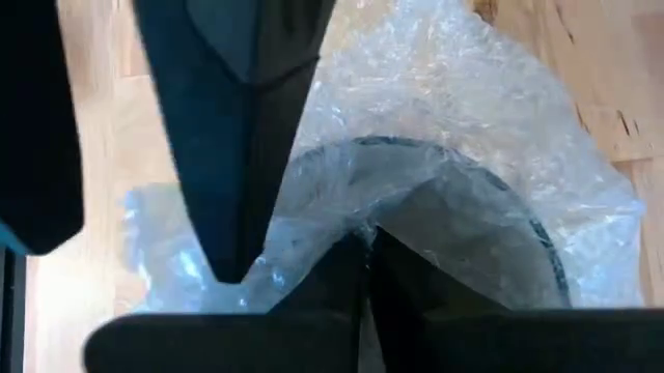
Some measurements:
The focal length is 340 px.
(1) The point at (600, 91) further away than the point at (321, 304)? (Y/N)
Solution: Y
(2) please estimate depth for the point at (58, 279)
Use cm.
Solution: 18.4
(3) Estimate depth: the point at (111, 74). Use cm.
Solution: 20.6
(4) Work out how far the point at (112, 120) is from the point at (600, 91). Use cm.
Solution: 27.6
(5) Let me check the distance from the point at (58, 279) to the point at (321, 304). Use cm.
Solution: 19.6
